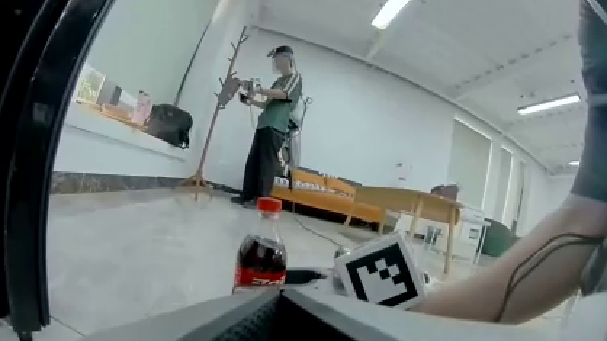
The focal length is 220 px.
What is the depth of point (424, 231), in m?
3.06
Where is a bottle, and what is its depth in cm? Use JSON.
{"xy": [260, 257], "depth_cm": 23.4}
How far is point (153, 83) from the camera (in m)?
1.56
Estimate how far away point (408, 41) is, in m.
2.80
